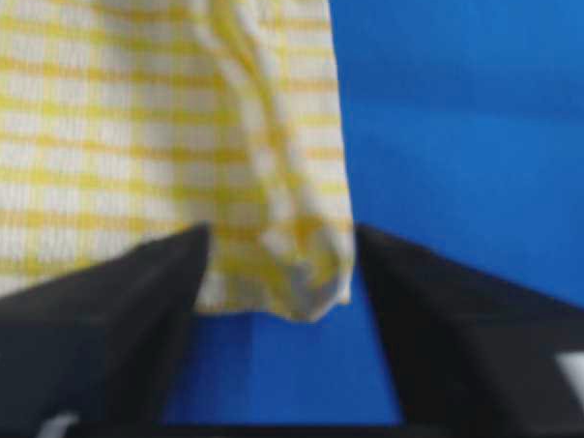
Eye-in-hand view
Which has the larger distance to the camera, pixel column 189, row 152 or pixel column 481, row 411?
Pixel column 189, row 152.
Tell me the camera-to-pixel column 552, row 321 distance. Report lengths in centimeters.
About 9.3 cm.
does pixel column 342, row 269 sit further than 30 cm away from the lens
No.
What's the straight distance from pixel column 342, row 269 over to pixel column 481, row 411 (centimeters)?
About 10.4 cm.
